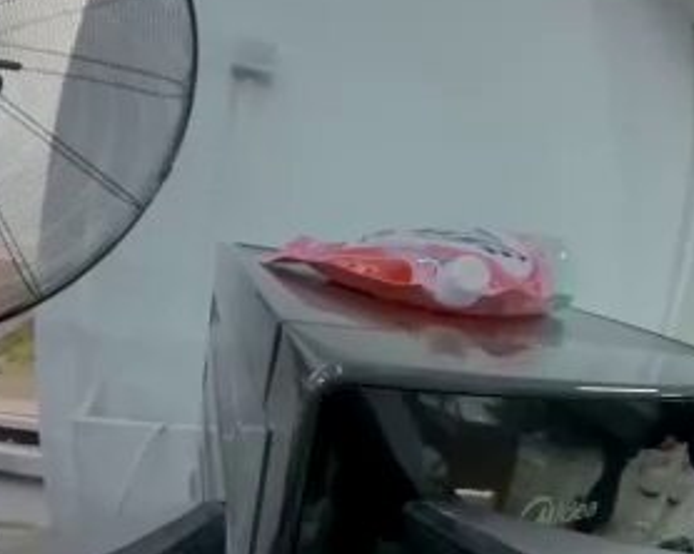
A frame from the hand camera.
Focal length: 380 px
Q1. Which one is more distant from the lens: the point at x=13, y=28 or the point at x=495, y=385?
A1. The point at x=13, y=28, it's more distant.

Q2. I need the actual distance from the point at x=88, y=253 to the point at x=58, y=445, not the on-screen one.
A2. 520 millimetres

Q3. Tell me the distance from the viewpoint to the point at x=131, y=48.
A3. Roughly 562 millimetres.

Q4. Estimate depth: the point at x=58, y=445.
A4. I'd say 669 millimetres.

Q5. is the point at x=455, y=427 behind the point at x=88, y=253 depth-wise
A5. no

